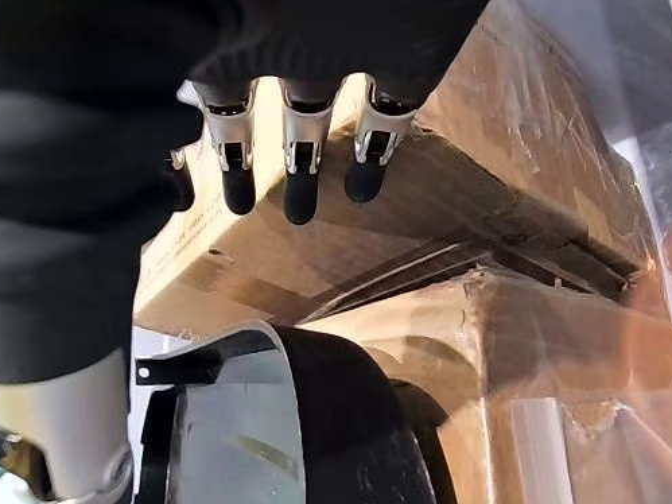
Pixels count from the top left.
The estimated distance from the surface at (467, 16) to the surface at (88, 86) is 0.066 meters.
The z-distance from the camera to the surface at (441, 19) is 0.080 meters.
Of the two, the surface at (19, 140) and the surface at (243, 105), the farther is the surface at (243, 105).
The camera sees the surface at (167, 148) at a depth of 0.060 meters.
Going straight from the surface at (310, 12) to the surface at (19, 140) covers 0.049 meters.
Taking depth into account, the surface at (243, 105) and the surface at (167, 148) are 0.082 meters apart.
The depth of the surface at (88, 86) is 0.046 meters.
By my estimate, the surface at (310, 12) is 0.072 meters from the camera.
